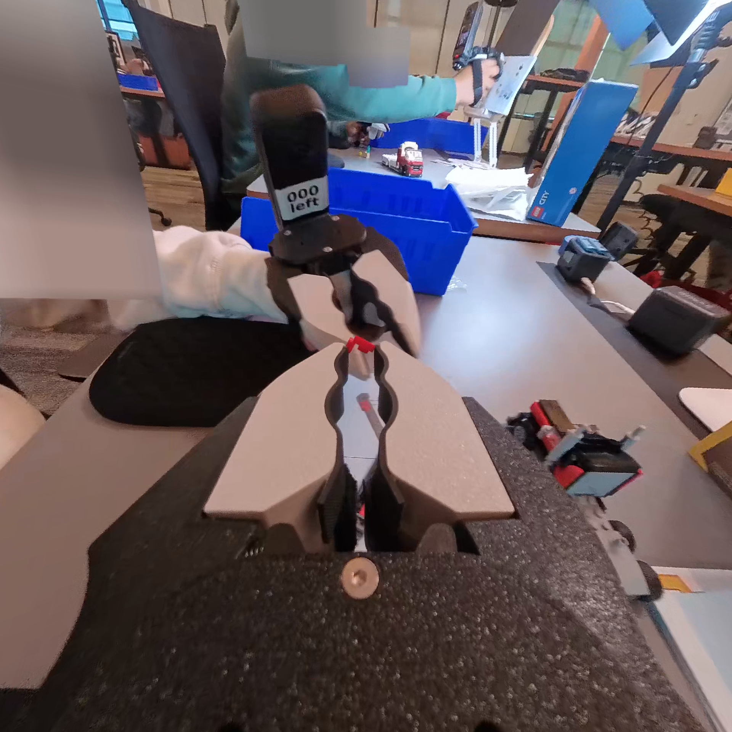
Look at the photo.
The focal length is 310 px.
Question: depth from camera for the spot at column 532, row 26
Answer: 84.9 centimeters

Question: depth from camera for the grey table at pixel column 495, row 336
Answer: 38.5 centimeters

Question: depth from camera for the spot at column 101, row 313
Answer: 31.0 centimeters

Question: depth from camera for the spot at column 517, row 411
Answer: 29.5 centimeters

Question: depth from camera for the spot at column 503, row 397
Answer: 30.6 centimeters

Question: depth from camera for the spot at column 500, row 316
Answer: 42.3 centimeters

